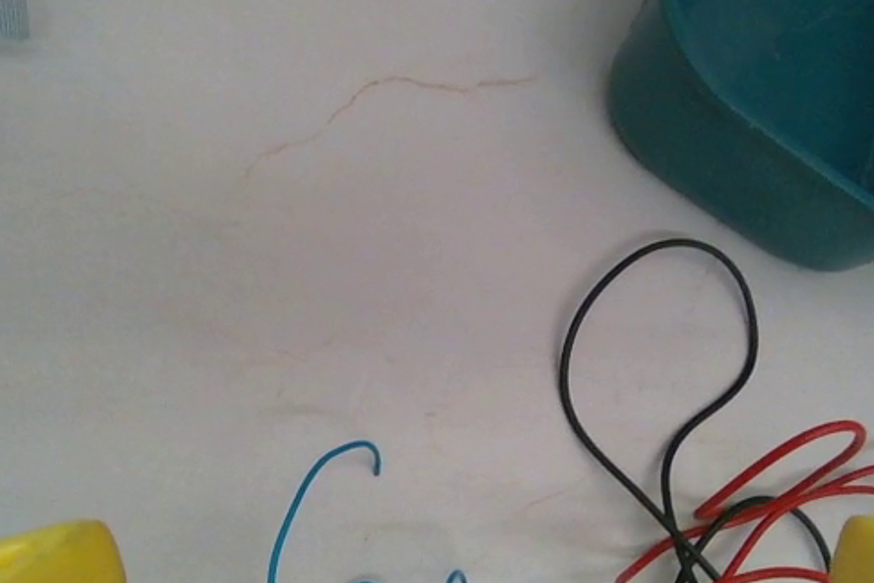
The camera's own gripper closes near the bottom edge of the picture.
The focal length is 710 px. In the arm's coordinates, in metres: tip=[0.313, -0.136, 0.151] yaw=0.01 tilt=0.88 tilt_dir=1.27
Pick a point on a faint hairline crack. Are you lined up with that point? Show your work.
Faint hairline crack: pixel (372, 85)
Where the gripper would land, going straight down: (321, 565)
Offset right in the picture ≈ 0.008 m
Offset up in the picture ≈ 0.171 m
Picture right, in the arm's axes = (cos(yaw), sin(yaw)) = (cos(0.01), sin(0.01)) = (1.000, 0.010)
Picture up, in the arm's axes = (-sin(yaw), cos(yaw)) = (-0.010, 1.000)
Move = offset right · picture right + offset up · picture up = 0.008 · (1.000, 0.010) + 0.171 · (-0.010, 1.000) = (0.006, 0.171) m
Goal = tip + move = (0.313, -0.136) + (0.006, 0.171) = (0.319, 0.035) m
Distance to move = √(0.006² + 0.171²) = 0.171 m
Lined up (within 0.02 m)? 0.171 ≥ 0.02, so no
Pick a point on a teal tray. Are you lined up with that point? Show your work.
Teal tray: pixel (820, 74)
Where the gripper would land, going straight down: (321, 565)
Offset right in the picture ≈ 0.231 m
Offset up in the picture ≈ 0.227 m
Picture right, in the arm's axes = (cos(yaw), sin(yaw)) = (cos(0.01), sin(0.01)) = (1.000, 0.010)
Picture up, in the arm's axes = (-sin(yaw), cos(yaw)) = (-0.010, 1.000)
Move = offset right · picture right + offset up · picture up = 0.231 · (1.000, 0.010) + 0.227 · (-0.010, 1.000) = (0.229, 0.229) m
Goal = tip + move = (0.313, -0.136) + (0.229, 0.229) = (0.542, 0.093) m
Distance to move = √(0.229² + 0.229²) = 0.324 m
Lined up (within 0.02 m)? 0.324 ≥ 0.02, so no
